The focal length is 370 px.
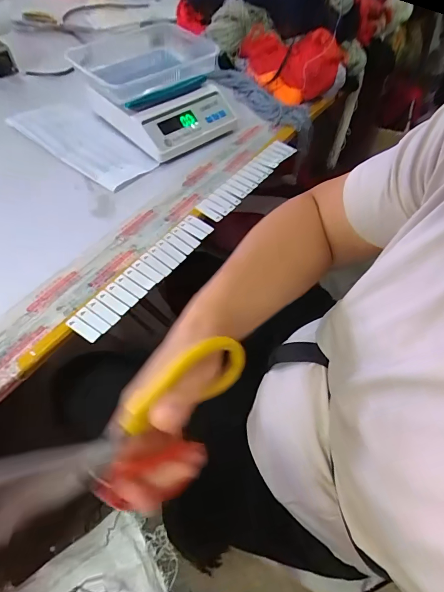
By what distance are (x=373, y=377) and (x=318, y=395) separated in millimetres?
114

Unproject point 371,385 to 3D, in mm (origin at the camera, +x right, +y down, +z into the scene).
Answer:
(115, 68, 280)

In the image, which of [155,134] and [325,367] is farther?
[155,134]

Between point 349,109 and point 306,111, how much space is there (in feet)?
0.665

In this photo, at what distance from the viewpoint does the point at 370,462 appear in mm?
265

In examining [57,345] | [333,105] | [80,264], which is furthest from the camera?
[333,105]

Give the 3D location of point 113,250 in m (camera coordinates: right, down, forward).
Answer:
(-0.158, -0.067, 0.532)

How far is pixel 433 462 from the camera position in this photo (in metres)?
0.219

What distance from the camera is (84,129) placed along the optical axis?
2.265ft

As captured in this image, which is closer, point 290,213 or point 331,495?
point 331,495

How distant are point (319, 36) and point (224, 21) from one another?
21.7 cm

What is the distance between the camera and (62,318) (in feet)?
1.527

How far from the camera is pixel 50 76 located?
75.9cm

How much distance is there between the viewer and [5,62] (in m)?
0.768

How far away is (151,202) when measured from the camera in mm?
593

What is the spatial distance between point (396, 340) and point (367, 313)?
0.041 meters

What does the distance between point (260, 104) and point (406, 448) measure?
71.2 centimetres

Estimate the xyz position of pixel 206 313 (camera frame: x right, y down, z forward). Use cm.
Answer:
(-1.3, 1.4, 29.9)

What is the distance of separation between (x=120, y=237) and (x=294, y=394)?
1.101 ft

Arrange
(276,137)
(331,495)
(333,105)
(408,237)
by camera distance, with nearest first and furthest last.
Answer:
(408,237) < (331,495) < (276,137) < (333,105)

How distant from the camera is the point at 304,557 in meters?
0.458

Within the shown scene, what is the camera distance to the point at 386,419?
257mm

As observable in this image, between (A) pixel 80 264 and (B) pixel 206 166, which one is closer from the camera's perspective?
(A) pixel 80 264
